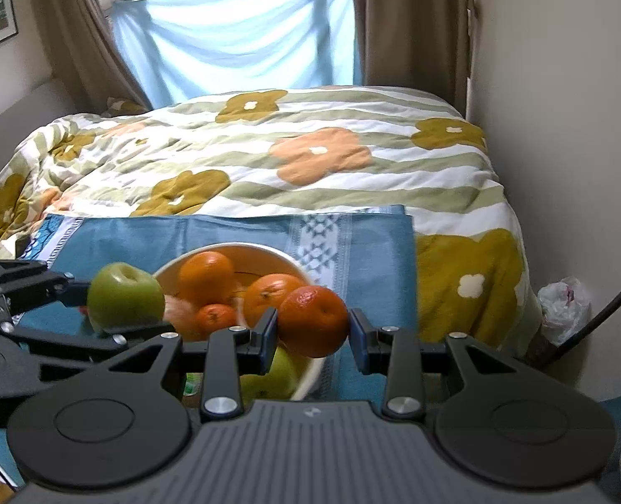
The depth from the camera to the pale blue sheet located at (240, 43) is 127 cm.
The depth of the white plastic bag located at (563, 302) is 52 cm.
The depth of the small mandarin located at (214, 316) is 25 cm.
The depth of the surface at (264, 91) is 116 cm.
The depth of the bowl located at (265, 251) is 31 cm.
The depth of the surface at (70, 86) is 124 cm.
